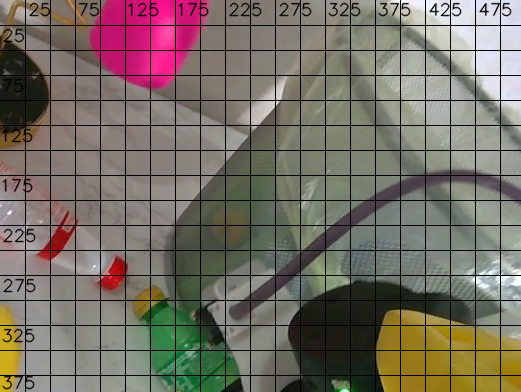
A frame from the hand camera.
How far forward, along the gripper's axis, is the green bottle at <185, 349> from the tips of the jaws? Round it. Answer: 19 cm.
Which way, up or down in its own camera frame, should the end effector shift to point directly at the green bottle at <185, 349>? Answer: Down.
